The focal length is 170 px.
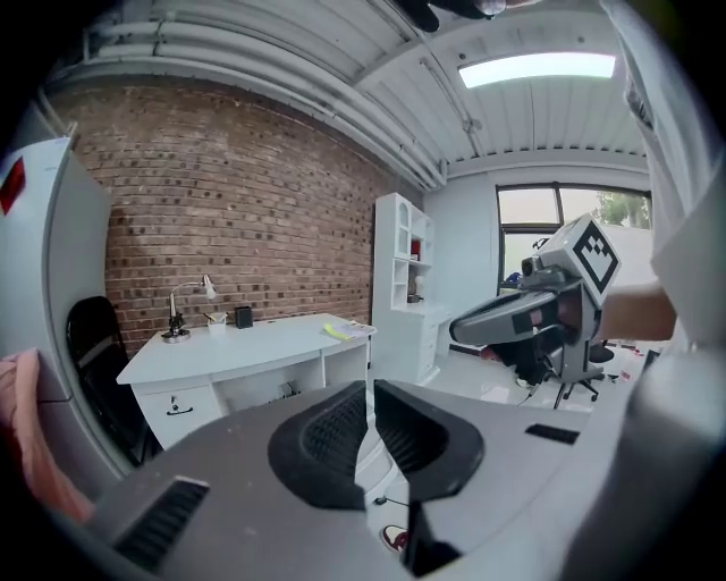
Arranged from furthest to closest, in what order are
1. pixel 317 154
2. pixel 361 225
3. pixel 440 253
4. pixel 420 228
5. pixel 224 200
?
pixel 440 253 > pixel 420 228 > pixel 361 225 > pixel 317 154 > pixel 224 200

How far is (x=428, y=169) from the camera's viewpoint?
79.18 inches

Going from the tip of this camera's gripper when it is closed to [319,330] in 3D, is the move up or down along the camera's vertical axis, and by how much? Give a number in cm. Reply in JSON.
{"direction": "down", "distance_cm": 16.8}

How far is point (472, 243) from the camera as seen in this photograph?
225.2 centimetres

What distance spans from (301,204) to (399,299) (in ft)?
4.298

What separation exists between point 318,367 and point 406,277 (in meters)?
1.313

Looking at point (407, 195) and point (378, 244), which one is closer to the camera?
point (378, 244)

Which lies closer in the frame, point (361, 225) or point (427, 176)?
point (361, 225)

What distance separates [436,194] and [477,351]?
8.388 ft

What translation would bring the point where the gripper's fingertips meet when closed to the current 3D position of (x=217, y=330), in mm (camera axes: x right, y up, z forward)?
(-800, -149, 620)

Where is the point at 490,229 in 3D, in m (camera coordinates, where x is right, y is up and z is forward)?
(1.811, 0.919, 2.077)

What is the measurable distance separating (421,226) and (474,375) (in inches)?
75.22

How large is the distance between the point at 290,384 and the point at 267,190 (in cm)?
144.4

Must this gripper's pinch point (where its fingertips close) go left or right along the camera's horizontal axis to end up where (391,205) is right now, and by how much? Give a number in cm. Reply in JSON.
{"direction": "right", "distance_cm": 25.0}

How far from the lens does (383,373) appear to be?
1.755 meters

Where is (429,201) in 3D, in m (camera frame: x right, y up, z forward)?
(1.083, 1.566, 2.616)

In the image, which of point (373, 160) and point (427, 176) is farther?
point (427, 176)

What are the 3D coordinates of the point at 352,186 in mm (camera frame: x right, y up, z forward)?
(-137, 1066, 1545)

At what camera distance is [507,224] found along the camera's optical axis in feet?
6.561

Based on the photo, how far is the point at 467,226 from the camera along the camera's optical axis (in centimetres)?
227.6

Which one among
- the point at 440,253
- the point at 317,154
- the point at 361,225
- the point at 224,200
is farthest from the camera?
the point at 440,253

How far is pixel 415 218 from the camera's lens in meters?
2.001

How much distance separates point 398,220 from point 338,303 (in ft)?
3.253

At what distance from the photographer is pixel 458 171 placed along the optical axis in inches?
84.30

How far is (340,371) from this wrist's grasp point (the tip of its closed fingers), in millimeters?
1279

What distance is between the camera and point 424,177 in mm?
2078

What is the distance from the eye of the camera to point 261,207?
1000 mm
